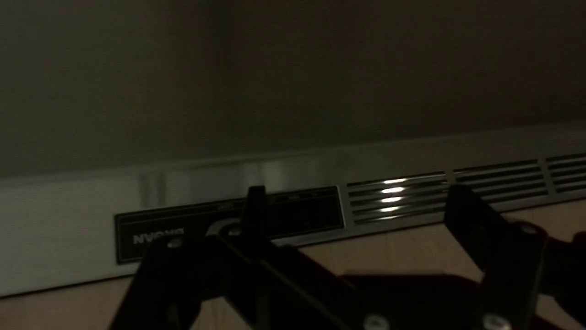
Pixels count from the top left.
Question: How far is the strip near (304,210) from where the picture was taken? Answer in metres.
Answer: It's 0.23 m away.

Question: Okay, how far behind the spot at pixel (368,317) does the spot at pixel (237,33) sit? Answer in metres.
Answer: It's 0.08 m farther away.

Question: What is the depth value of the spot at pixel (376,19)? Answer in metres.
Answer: Its depth is about 0.16 m.

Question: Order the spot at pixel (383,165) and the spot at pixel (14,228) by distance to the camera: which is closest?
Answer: Should be the spot at pixel (14,228).

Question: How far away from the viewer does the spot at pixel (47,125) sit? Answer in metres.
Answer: Its depth is about 0.17 m.

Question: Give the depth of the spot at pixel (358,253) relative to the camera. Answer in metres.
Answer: The depth is 0.23 m.

